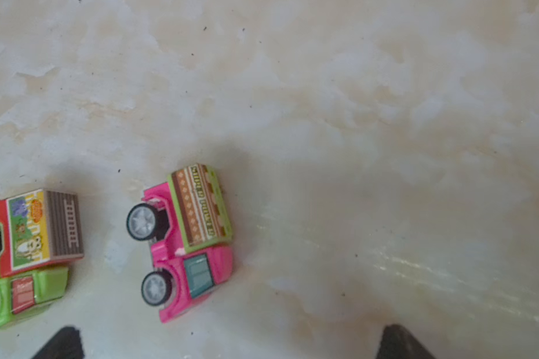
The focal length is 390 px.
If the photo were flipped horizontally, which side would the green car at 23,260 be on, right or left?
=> right
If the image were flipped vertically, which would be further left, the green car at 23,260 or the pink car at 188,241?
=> the green car
